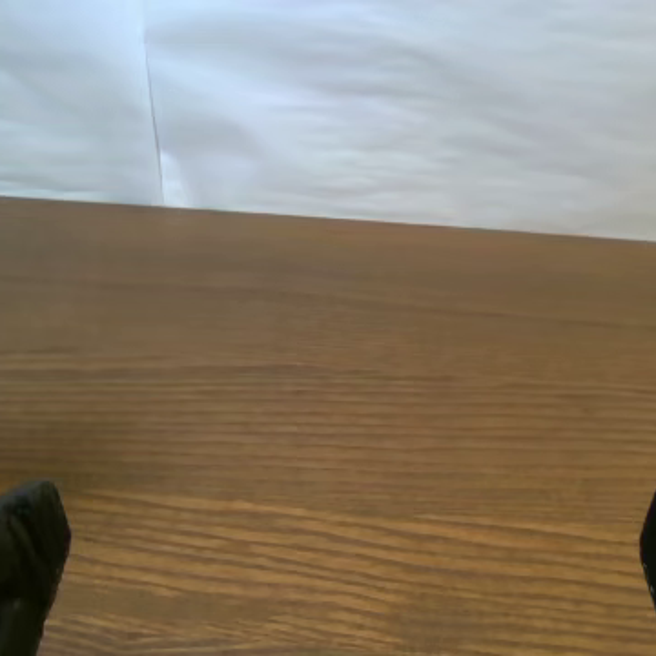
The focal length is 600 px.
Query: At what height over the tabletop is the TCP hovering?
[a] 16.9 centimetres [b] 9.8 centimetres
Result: [a]
